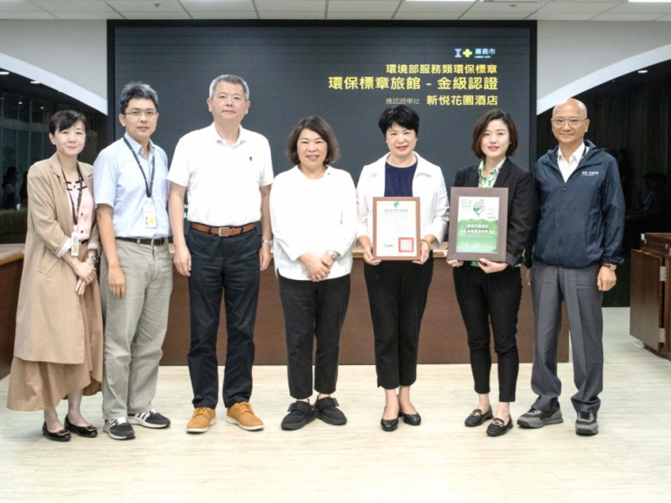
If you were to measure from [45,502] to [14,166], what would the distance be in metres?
4.12

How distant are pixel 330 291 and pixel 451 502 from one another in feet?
3.63

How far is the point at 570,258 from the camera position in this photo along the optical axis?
10.4 ft

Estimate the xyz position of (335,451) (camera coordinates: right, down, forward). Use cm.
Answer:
(0, 88, 305)

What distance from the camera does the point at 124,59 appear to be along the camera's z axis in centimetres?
568

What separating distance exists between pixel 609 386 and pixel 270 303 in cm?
215

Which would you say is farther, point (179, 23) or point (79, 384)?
point (179, 23)

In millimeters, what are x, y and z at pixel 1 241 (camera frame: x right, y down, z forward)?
(-2846, -85, 5872)

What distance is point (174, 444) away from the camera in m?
3.12

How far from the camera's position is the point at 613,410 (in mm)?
3675

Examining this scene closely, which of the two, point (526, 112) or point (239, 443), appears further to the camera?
point (526, 112)

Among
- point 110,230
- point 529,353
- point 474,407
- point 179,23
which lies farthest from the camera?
point 179,23

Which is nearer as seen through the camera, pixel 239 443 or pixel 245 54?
pixel 239 443

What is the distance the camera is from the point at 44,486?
105 inches

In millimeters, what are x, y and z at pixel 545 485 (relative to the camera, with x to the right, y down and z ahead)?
(812, 906, 2701)

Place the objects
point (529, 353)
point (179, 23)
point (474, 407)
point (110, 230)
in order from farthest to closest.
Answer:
point (179, 23) > point (529, 353) > point (474, 407) > point (110, 230)

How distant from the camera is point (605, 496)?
8.55 feet

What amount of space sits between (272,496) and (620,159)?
5181 mm

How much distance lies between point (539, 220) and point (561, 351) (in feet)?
5.57

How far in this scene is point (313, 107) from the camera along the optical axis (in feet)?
19.0

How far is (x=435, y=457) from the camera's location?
2985mm

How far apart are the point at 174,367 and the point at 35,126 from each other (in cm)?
274

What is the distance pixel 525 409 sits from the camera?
3.64 m
